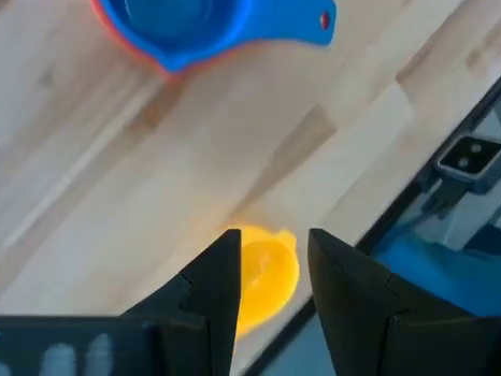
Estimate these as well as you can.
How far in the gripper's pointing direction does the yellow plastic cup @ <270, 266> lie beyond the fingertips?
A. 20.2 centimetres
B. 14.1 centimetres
B
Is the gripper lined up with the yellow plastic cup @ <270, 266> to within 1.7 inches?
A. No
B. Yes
A
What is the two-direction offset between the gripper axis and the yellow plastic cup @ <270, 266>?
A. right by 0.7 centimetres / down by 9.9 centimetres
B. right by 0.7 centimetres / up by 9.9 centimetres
A
